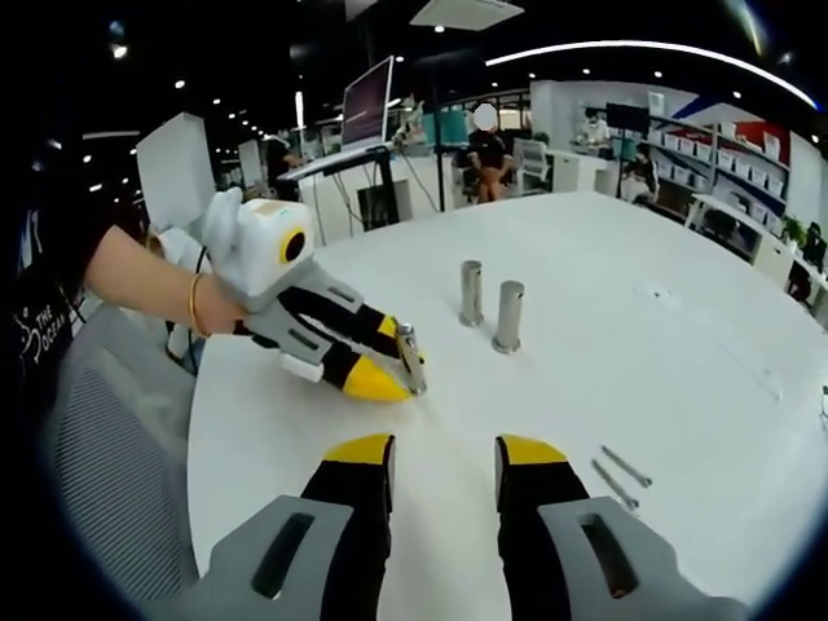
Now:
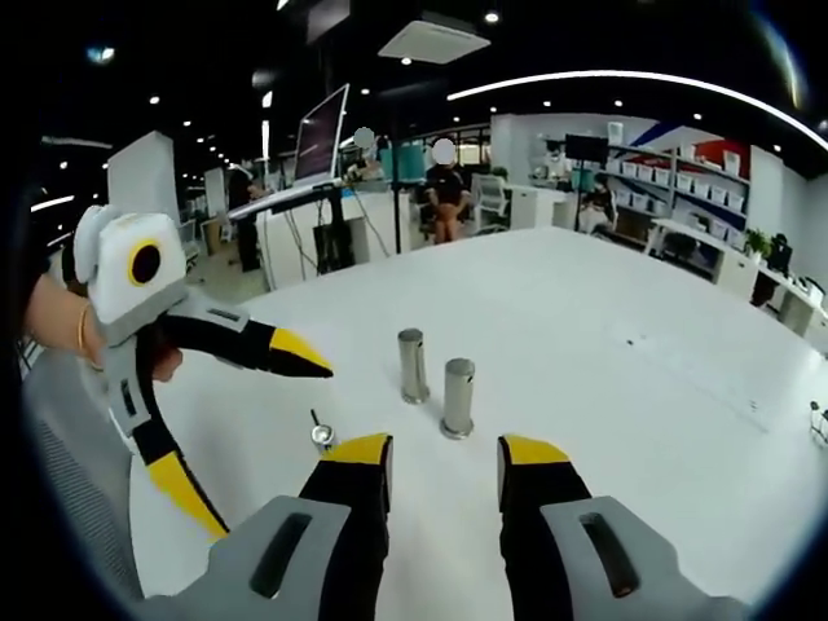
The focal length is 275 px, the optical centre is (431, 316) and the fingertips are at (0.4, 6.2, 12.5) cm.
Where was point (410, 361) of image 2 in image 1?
[470, 288]
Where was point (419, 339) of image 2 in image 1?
[478, 268]
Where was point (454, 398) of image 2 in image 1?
[506, 315]
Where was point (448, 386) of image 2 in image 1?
[501, 304]
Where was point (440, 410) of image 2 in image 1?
[493, 329]
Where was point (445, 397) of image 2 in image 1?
[499, 316]
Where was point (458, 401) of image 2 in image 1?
[509, 317]
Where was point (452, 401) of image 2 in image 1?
[504, 319]
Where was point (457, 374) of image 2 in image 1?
[510, 291]
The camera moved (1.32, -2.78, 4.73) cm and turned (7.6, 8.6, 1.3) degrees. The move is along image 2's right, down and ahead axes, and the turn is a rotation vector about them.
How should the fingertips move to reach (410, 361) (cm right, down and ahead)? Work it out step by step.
Match in image 1: (470, 288)
Lens distortion: small
Without the rotation = (470, 288) rotated by (-7.6, -8.6, -1.3) degrees = (428, 324)
Shift in y = 324 − 361 = -37 px
Pixels from centre = 324 − 316 = 8 px
Depth = (focal length × move down − pixels from centre × move ahead) / shift = (275 × (-2.78) − 8 × 4.73) / (-37) = (-764.5 − 37.84) / (-37) = -802.34 / (-37) = 21.7 cm
Right of the camera = (x − centre x) × depth / focal length = (410 − 431) × 21.7 / 275 = -1.7 cm
Down from the camera = (y − centre y) × depth / focal length = (361 − 316) × 21.7 / 275 = 3.6 cm
From the fingertips = (right, down, depth) − fingertips = (-1.7, 3.6, 21.7) − (0.4, 6.2, 12.5) = (-2.1, -2.6, 9.2) cm
Would the fingertips close on that exact spot? no
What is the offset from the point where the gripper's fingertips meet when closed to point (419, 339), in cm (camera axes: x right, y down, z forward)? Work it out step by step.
Match in image 1: (478, 268)
Lens distortion: small
Without the rotation = (478, 268) rotated by (-7.6, -8.6, -1.3) degrees = (435, 305)
Shift in y = 305 − 339 = -34 px
Pixels from centre = 305 − 316 = -11 px
Depth = (focal length × move down − pixels from centre × move ahead) / shift = (275 × (-2.78) − (-11) × 4.73) / (-34) = (-764.5 − (-52.03)) / (-34) = -712.47 / (-34) = 21.0 cm
Right of the camera = (x − centre x) × depth / focal length = (419 − 431) × 21.0 / 275 = -0.9 cm
Down from the camera = (y − centre y) × depth / focal length = (339 − 316) × 21.0 / 275 = 1.8 cm
From the fingertips = (right, down, depth) − fingertips = (-0.9, 1.8, 21.0) − (0.4, 6.2, 12.5) = (-1.3, -4.4, 8.5) cm
Would the fingertips close on that exact spot? no
